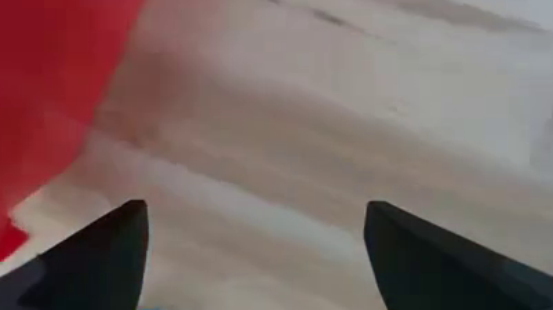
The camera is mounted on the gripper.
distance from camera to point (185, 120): 0.168 meters.
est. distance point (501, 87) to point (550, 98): 0.015 meters.
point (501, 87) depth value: 0.156 meters.
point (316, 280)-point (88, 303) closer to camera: Point (88, 303).
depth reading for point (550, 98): 0.156 meters.
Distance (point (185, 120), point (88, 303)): 0.107 meters.
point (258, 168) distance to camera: 0.169 meters.
